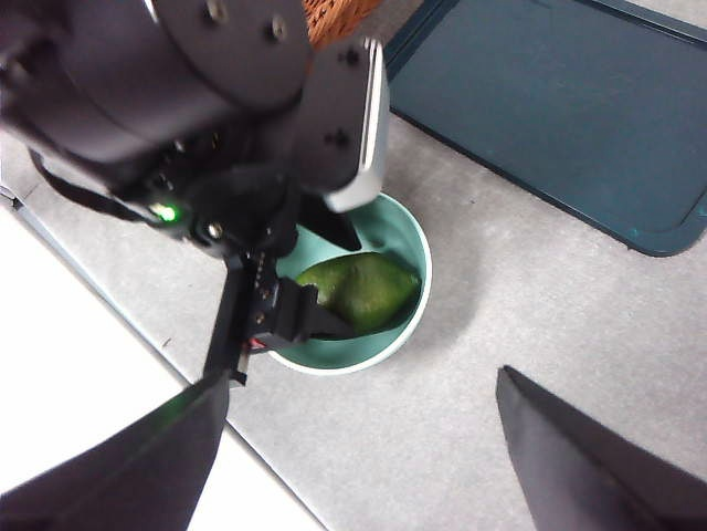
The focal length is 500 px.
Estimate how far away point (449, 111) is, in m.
0.38
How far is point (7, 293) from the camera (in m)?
0.43
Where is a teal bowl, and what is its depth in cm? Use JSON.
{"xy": [418, 250], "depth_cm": 30.5}
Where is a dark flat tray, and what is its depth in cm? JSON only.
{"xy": [552, 110], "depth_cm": 36.0}
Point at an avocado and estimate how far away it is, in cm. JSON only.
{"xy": [358, 290], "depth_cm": 29.7}
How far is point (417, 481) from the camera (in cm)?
30.2
